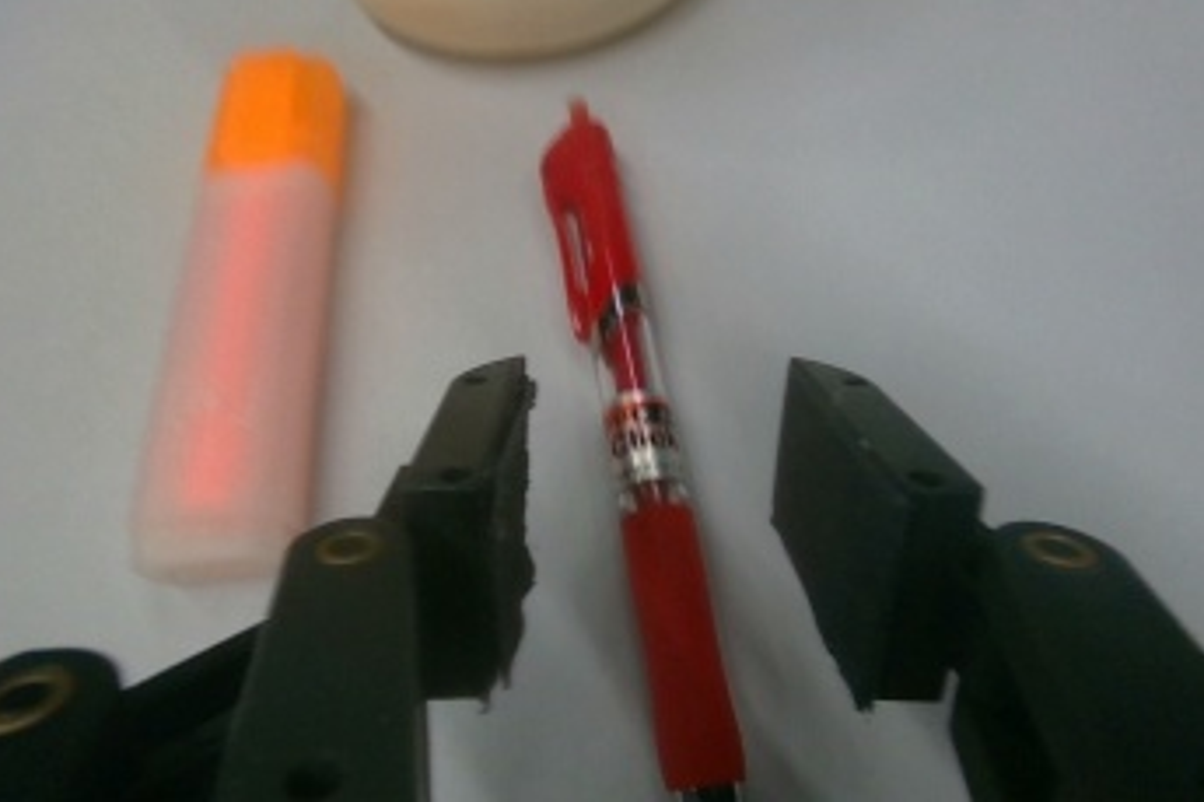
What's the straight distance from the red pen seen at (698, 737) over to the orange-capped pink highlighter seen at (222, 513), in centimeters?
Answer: 7.8
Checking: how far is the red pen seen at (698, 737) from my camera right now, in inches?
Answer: 4.0
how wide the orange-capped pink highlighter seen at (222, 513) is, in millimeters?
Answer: 27
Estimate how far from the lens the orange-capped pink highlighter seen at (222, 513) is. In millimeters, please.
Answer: 118
